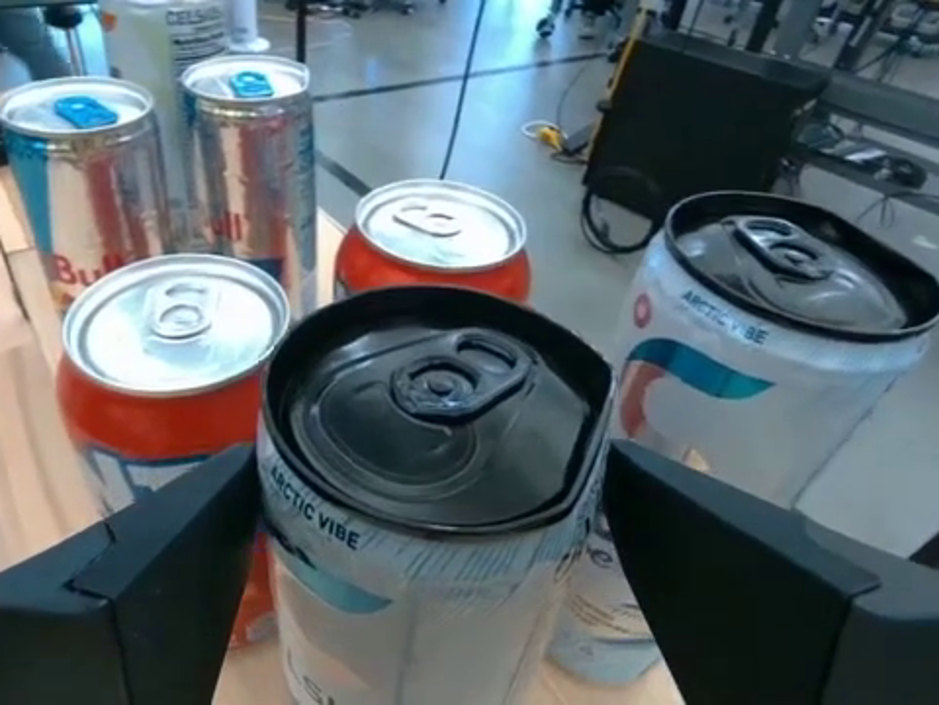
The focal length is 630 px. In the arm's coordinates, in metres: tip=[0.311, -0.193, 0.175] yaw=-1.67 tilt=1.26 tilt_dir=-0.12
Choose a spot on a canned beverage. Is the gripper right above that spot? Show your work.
Canned beverage: at (437, 394)
Where the gripper would land: (439, 464)
Error right in the picture ≈ -0.003 m
Error up in the picture ≈ -0.006 m (measured in the arm's xy plane; from this camera angle, the point appears above the landing spot)
Picture right, in the arm's axes = (cos(yaw), sin(yaw)) = (cos(-1.67), sin(-1.67)) = (-0.099, -0.995)
Picture up, in the arm's axes = (-sin(yaw), cos(yaw)) = (0.995, -0.099)
Move = error right · picture right + error up · picture up = -0.003 · (-0.099, -0.995) + (-0.006) · (0.995, -0.099) = (-0.006, 0.004) m
Target = tip + move = (0.311, -0.193) + (-0.006, 0.004) = (0.305, -0.189) m
Length of the move = √((-0.006)² + 0.004²) = 0.007 m
Lined up (within 0.02 m)? 0.007 < 0.02, so yes
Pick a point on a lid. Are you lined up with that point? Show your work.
Lid: at (177, 324)
Where the gripper would land: (439, 464)
Error right in the picture ≈ -0.059 m
Error up in the picture ≈ 0.052 m
Picture right, in the arm's axes = (cos(yaw), sin(yaw)) = (cos(-1.67), sin(-1.67)) = (-0.099, -0.995)
Picture up, in the arm's axes = (-sin(yaw), cos(yaw)) = (0.995, -0.099)
Move = error right · picture right + error up · picture up = -0.059 · (-0.099, -0.995) + 0.052 · (0.995, -0.099) = (0.058, 0.054) m
Target = tip + move = (0.311, -0.193) + (0.058, 0.054) = (0.369, -0.139) m
Length of the move = √(0.058² + 0.054²) = 0.079 m
Lined up (within 0.02 m)? 0.079 ≥ 0.02, so no
